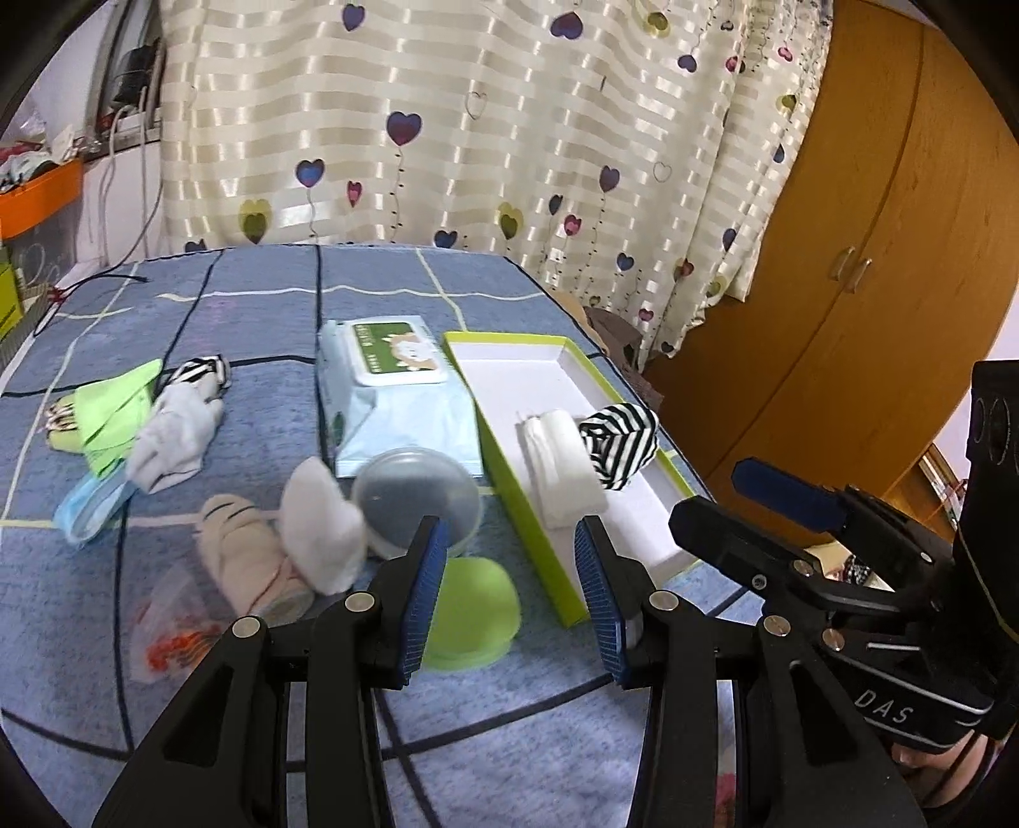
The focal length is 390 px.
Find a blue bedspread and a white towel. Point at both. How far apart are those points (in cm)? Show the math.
Blue bedspread: pixel (525, 740), depth ≈ 16.7 cm
White towel: pixel (567, 487), depth ≈ 28.8 cm
Difference across the image ≈ 13.5 cm
Depth difference = 28.8 − 16.7 = 12.1 cm
Distance = √(difference across the image² + depth difference²) = √(13.5² + 12.1²) = 18.1 cm
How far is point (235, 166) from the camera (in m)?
0.387
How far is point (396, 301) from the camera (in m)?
0.454
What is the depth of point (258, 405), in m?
0.275
